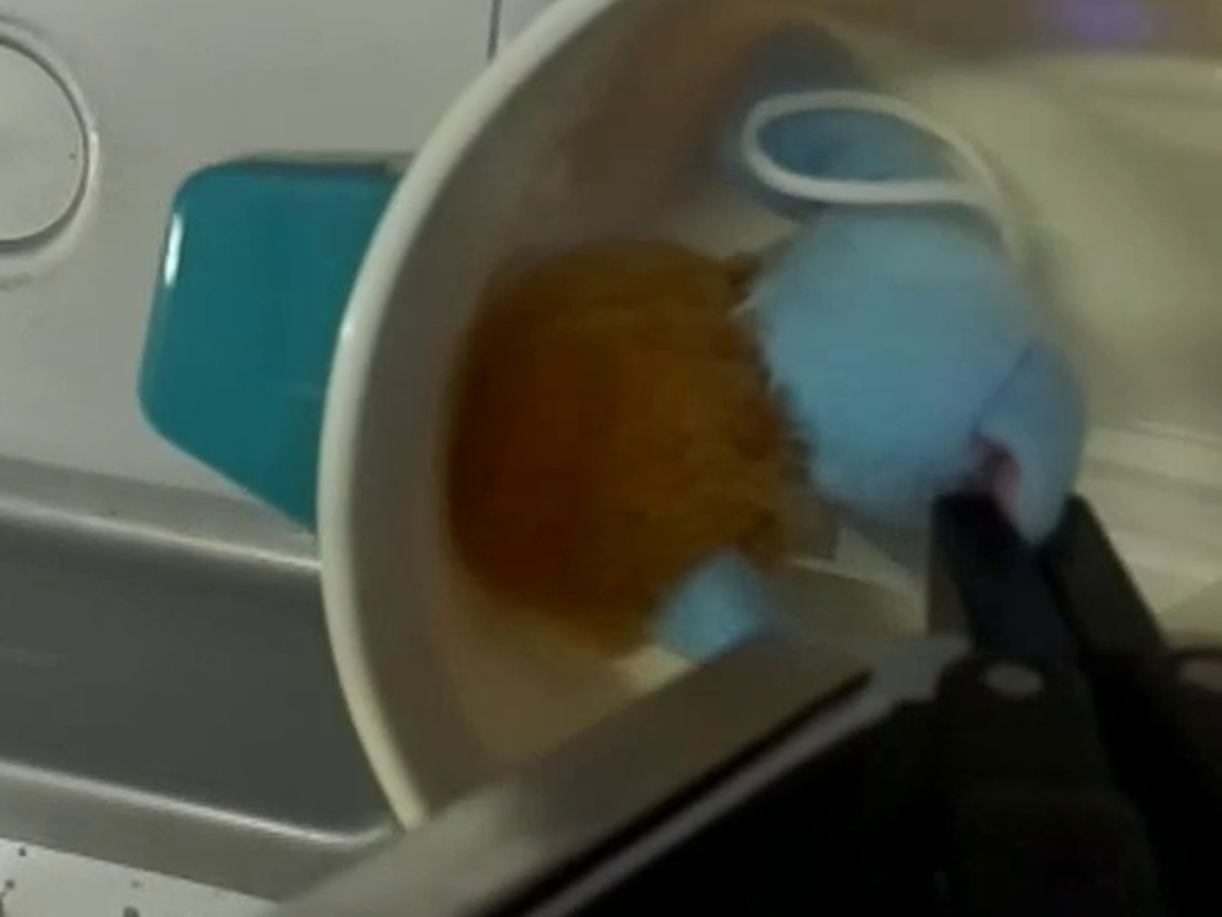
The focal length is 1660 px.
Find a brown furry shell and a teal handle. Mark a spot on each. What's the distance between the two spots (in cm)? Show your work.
Brown furry shell: pixel (630, 467), depth ≈ 17.1 cm
Teal handle: pixel (277, 218), depth ≈ 15.5 cm
Offset in the image plane ≈ 4.0 cm
Depth offset = 17.1 − 15.5 = 1.6 cm
Total distance = √(offset in the image plane² + depth offset²) = √(4.0² + 1.6²) = 4.3 cm
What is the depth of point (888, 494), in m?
0.167
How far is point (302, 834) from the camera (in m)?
0.243
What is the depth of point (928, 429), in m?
0.166
